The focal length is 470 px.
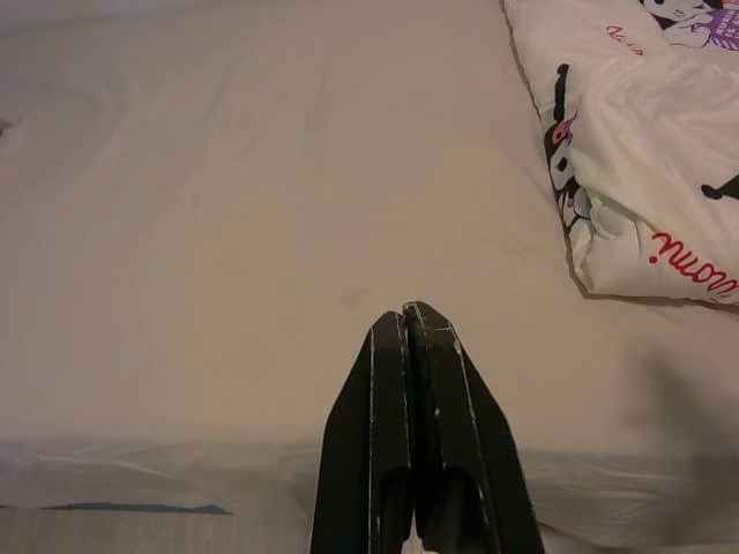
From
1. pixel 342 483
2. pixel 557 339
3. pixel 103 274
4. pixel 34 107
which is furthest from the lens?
pixel 34 107

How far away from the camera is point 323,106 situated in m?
0.703

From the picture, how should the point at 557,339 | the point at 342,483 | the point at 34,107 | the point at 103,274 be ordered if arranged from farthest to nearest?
the point at 34,107, the point at 103,274, the point at 557,339, the point at 342,483

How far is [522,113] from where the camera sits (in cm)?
65.3

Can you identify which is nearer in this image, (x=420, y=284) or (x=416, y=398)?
(x=416, y=398)

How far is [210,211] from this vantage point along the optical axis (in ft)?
1.932

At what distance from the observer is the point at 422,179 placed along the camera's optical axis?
1.929 feet

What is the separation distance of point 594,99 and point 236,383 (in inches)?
18.69

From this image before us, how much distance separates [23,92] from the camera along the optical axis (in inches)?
33.53

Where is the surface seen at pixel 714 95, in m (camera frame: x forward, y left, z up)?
(0.512, -0.366, 0.196)

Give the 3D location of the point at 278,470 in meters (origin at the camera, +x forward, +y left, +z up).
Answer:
(0.442, 0.091, -0.182)

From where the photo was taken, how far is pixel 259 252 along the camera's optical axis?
54.1 centimetres

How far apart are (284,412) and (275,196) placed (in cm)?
27.6

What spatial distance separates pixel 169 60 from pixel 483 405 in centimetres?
93.9

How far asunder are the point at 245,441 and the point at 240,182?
1.086ft

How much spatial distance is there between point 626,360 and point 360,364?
17.34 inches

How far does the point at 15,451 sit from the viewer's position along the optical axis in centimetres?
48.6

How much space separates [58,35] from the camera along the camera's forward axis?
3.102 ft

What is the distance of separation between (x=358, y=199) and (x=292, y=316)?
17.4cm

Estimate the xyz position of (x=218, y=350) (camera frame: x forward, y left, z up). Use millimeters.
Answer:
(478, 159, -75)

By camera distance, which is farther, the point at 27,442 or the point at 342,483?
the point at 27,442

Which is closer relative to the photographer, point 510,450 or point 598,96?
point 510,450

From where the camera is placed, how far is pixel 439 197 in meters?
0.569
